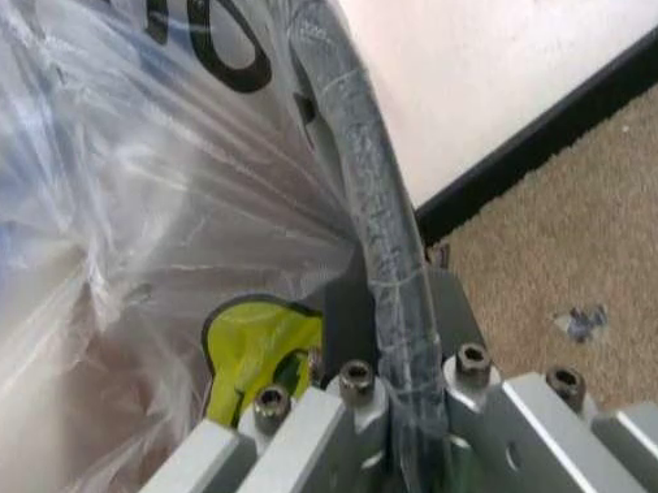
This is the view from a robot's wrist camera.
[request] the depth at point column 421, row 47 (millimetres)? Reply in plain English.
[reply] Relative to the camera, point column 421, row 47 sits at a depth of 393 millimetres.
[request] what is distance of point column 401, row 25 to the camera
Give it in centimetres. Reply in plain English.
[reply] The camera sees point column 401, row 25 at a depth of 37.9 centimetres.
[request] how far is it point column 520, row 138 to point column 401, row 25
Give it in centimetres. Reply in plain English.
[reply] The vector from point column 520, row 138 to point column 401, row 25 has a length of 18.2 centimetres.
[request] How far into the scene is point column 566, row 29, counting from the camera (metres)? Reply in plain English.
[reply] In camera coordinates, point column 566, row 29 has a depth of 0.411 metres.
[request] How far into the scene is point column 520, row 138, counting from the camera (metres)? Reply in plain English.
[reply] Point column 520, row 138 has a depth from the camera of 0.466 metres.
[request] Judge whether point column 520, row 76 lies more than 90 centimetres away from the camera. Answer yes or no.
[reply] no
